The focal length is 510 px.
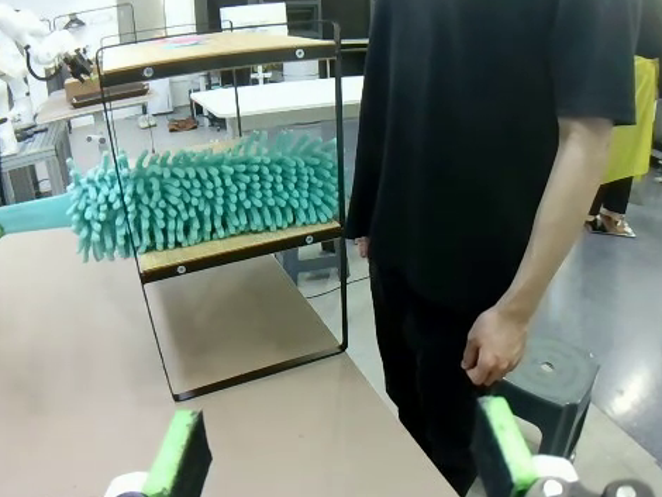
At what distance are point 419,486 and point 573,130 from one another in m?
0.390

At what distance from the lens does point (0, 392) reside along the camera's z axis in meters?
0.511

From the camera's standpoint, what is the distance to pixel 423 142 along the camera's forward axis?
2.023 ft

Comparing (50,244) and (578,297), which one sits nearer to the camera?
(50,244)

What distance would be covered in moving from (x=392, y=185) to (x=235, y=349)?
1.031ft

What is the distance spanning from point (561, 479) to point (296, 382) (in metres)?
0.467

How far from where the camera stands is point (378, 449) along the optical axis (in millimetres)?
452

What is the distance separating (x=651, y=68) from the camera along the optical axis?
205.7cm

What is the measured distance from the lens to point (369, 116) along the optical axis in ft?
2.494

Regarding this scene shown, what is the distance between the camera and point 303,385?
1.761 ft

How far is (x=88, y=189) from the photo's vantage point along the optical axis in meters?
0.445

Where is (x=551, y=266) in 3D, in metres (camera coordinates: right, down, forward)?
(0.240, 0.018, 0.517)

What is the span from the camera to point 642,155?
7.590ft

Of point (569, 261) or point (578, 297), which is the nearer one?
point (578, 297)

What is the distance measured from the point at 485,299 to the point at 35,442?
1.889 ft

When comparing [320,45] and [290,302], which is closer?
[320,45]

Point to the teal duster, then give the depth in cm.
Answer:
(210, 193), 48.0 cm

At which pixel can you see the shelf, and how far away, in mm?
(241,247), 477 mm

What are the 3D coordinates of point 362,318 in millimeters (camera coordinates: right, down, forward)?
(125, 277, 1979)
